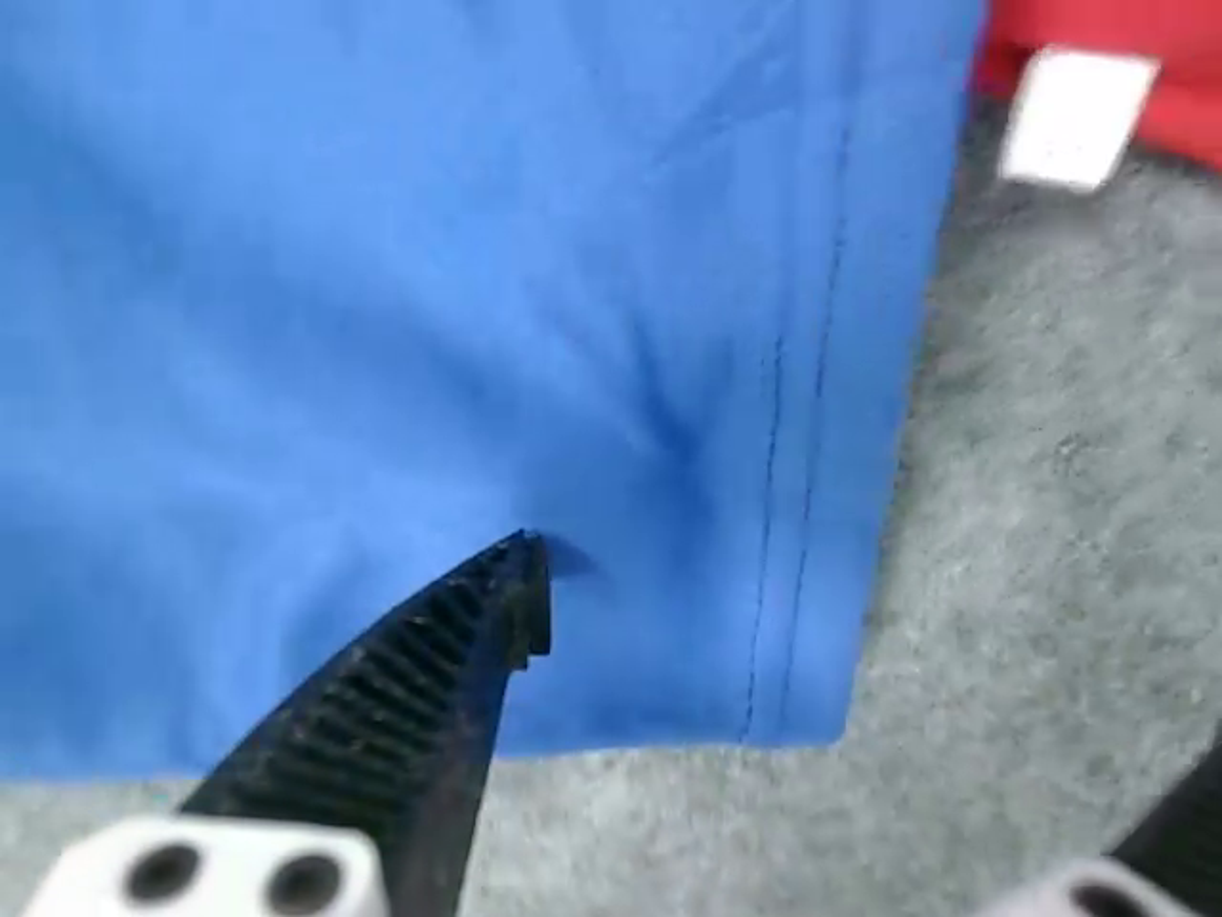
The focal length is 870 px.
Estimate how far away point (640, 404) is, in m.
0.136
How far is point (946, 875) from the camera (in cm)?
17.7
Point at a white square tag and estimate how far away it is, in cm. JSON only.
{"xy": [1081, 113], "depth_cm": 11.1}
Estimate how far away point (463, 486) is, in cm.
14.2
